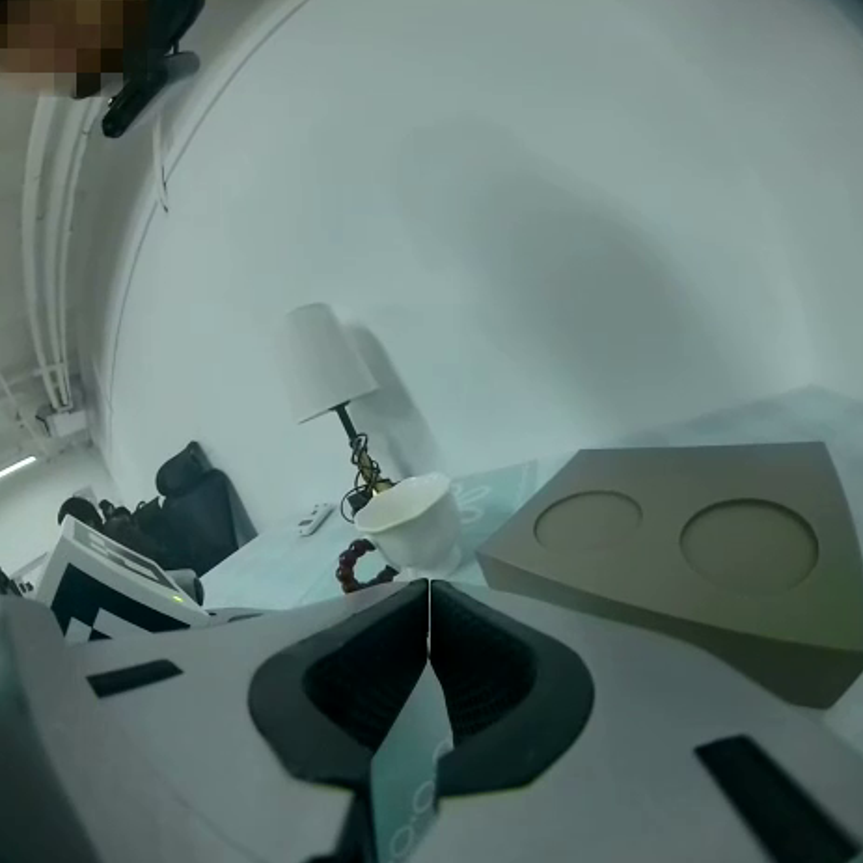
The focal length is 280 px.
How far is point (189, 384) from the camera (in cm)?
84.4
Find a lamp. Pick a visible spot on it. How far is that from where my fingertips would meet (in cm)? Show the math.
Where the fingertips would meet: at (415, 580), depth: about 10.7 cm
Lamp: at (327, 375), depth: about 40.6 cm
Forward = object depth - fingertip depth = 40.6 - 10.7 = 29.9 cm
Right of the fingertips: about -15.3 cm
Down from the fingertips: about -16.3 cm
Straight-line distance = sqrt(forward^2 + right^2 + down^2) = sqrt(29.9^2 + (-15.3)^2 + (-16.3)^2) = 37.3 cm
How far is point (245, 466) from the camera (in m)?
0.829
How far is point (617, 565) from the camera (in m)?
0.136
